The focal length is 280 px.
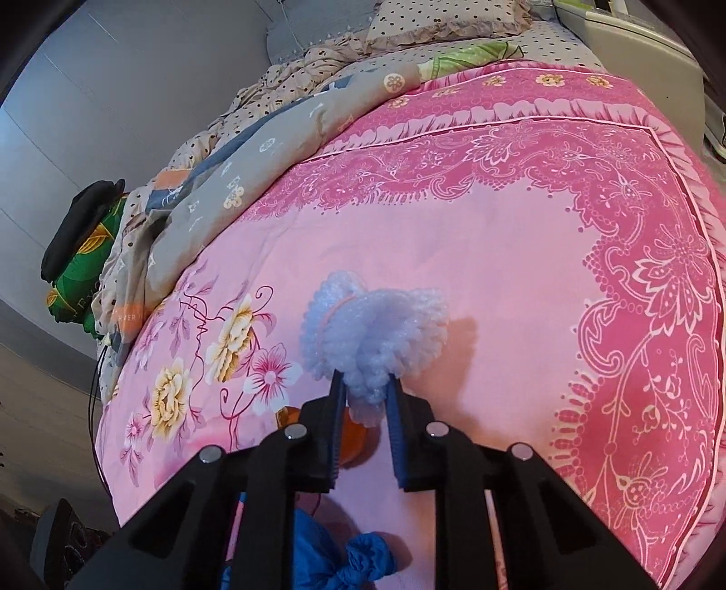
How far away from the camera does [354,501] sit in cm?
14.4

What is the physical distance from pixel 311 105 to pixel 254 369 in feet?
1.769

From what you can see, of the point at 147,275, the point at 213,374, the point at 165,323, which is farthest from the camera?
the point at 147,275

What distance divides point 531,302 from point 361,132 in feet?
1.241

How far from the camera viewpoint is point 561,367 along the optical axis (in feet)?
0.386

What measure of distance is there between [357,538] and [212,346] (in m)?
0.257

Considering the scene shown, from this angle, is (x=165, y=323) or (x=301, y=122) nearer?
(x=165, y=323)

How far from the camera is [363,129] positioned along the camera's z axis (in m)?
0.382

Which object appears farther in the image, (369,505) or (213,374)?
(213,374)

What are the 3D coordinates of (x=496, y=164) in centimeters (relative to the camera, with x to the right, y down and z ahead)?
(12.1, -13.1, 20.7)

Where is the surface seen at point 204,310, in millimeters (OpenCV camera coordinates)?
(-214, 1, 336)

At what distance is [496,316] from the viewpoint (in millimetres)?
153

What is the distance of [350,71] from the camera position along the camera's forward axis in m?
0.884

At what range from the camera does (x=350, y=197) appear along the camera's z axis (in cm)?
29.6

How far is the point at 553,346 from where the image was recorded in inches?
4.93

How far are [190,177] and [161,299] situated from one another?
1.649 feet

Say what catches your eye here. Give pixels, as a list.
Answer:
- white foam net (372, 336)

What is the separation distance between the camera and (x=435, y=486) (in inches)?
2.61
